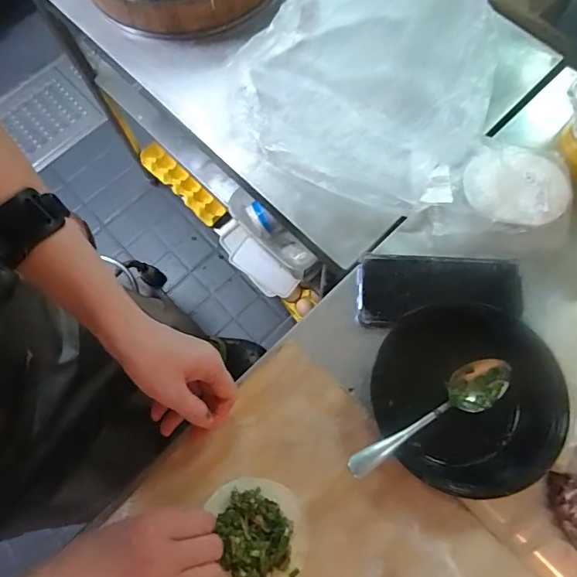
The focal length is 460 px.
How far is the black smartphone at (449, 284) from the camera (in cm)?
46.7
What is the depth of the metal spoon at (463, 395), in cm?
41.8
